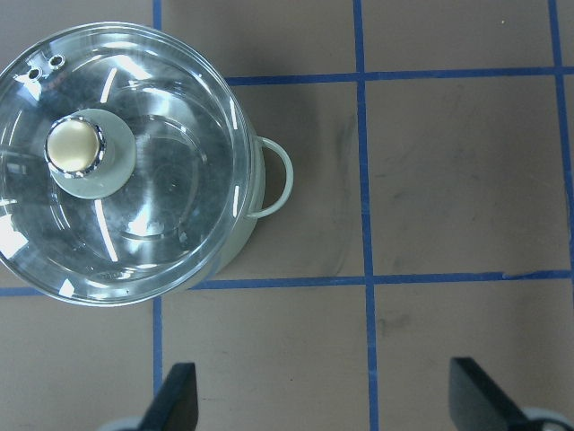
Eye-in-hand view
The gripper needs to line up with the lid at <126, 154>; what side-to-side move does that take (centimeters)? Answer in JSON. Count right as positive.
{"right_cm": -13.6}

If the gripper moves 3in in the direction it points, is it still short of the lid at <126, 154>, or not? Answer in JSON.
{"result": true}

